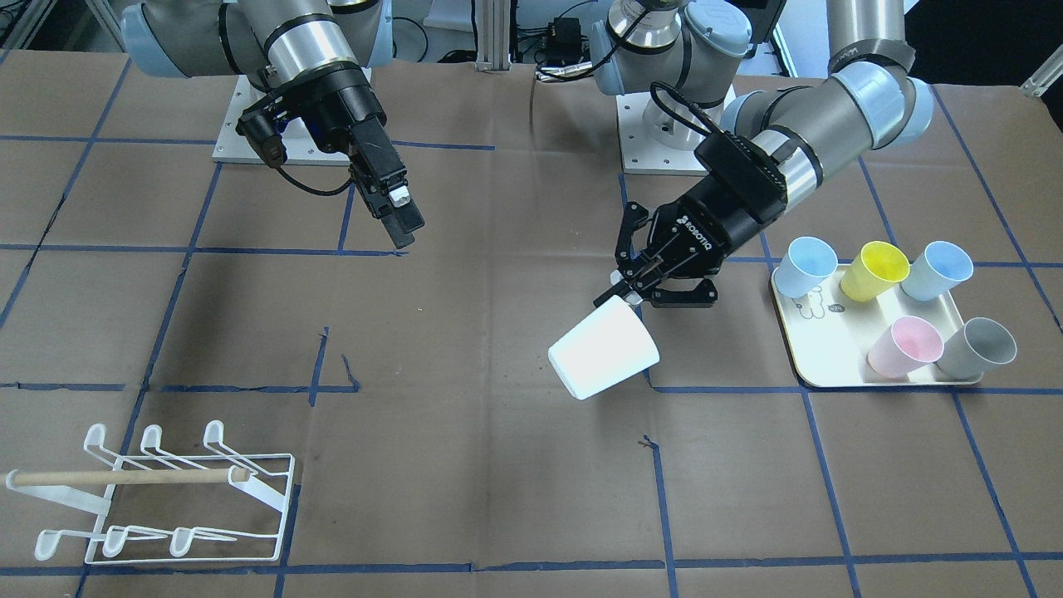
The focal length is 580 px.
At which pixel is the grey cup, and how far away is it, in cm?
(981, 344), 88.3 cm
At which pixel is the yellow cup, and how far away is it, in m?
(877, 267), 0.941 m
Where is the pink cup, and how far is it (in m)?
(910, 343), 0.881 m
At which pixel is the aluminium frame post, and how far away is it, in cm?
(494, 17), 109.4 cm
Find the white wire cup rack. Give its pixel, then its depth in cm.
(125, 498), 74.9 cm
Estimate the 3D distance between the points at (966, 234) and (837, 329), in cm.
35.2
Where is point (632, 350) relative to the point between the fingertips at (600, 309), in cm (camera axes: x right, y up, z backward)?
2.5, -3.7, 2.9
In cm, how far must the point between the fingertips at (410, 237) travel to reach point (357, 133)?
11.7
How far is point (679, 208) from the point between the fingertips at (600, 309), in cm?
12.1
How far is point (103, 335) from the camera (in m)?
0.866
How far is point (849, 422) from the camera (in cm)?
85.8
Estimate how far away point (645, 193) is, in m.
1.052
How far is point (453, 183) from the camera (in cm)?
103.9
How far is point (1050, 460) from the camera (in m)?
0.836
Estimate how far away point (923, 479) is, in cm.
82.0
